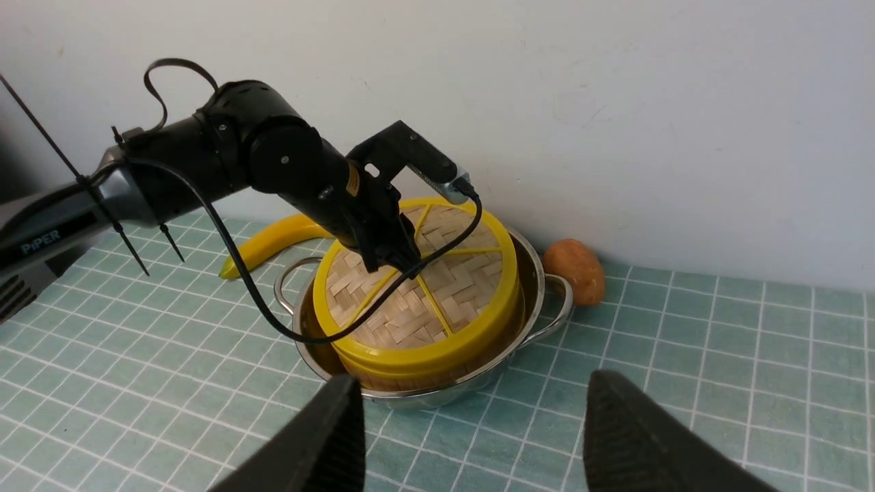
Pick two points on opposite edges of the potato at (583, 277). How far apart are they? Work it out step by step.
Actual span ~ 8.4 cm
Endpoints: (553, 244), (602, 298)
Span in pixels = sqrt((602 - 553)**2 + (298 - 244)**2) = 73 px
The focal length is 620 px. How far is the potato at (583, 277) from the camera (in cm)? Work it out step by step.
Distance = focal length * actual span / span in pixels = 620 * 8.4 / 73 = 71.3 cm
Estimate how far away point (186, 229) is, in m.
1.01
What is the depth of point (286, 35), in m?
0.71
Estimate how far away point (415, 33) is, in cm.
65.0
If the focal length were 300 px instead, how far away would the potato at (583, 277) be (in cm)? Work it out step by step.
Distance = focal length * actual span / span in pixels = 300 * 8.4 / 73 = 34.5 cm
